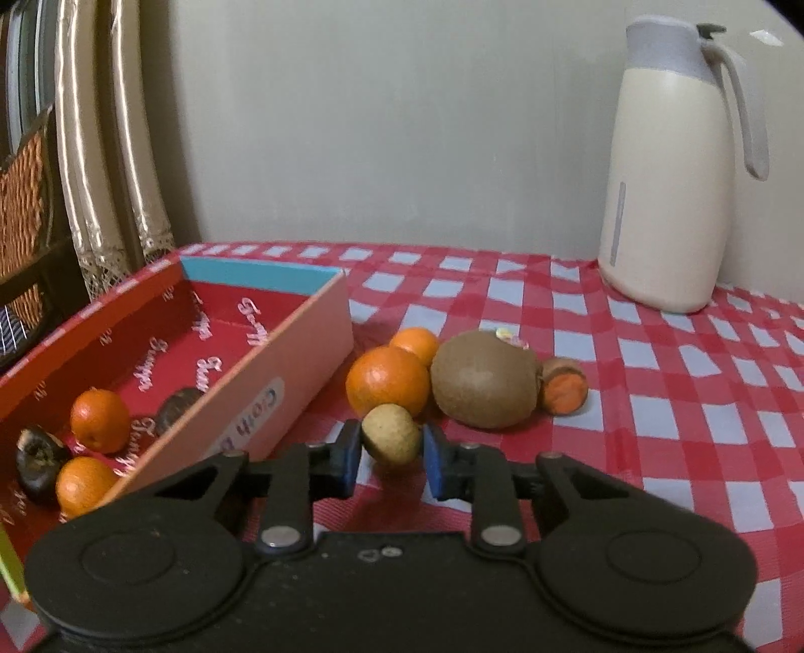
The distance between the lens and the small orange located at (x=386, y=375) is 17.3cm.
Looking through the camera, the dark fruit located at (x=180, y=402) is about 17.0cm away.
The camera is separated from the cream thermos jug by 20.9cm.
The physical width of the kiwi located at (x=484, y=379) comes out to 5.4cm.
